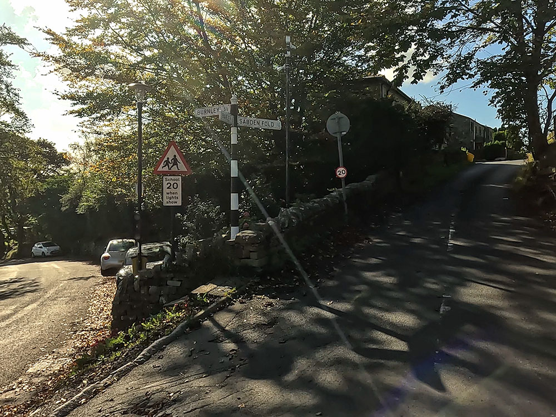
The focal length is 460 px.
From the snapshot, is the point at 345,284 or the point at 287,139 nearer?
the point at 345,284

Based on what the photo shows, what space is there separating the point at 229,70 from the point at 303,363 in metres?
13.9

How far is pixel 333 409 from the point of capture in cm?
377

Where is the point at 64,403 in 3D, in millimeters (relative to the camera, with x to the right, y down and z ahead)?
(-2266, 2077, 4914)

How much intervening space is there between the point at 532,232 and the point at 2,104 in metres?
29.3

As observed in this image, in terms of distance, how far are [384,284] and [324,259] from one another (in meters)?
2.11

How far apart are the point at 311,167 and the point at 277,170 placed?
1.23m

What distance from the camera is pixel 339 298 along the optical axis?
265 inches

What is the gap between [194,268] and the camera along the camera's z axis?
8.62 meters

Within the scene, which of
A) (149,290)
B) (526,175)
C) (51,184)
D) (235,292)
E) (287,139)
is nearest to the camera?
(235,292)

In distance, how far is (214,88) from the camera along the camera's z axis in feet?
54.3

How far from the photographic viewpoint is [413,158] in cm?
1945

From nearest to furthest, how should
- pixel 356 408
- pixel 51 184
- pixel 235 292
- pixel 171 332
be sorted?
pixel 356 408
pixel 171 332
pixel 235 292
pixel 51 184

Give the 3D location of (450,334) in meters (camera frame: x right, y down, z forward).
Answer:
(1.90, 1.39, 5.09)

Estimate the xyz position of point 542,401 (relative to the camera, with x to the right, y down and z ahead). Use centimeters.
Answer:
(208, 152, 364)

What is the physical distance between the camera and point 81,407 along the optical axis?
473cm

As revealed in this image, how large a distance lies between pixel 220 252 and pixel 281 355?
3803 mm

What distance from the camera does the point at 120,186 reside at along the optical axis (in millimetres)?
21281

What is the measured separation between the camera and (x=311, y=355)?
4.89 metres

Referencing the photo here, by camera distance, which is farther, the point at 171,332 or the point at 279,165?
the point at 279,165

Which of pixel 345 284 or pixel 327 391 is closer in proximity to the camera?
pixel 327 391

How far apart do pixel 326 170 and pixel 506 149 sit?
44156mm

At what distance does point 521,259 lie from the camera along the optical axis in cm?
820
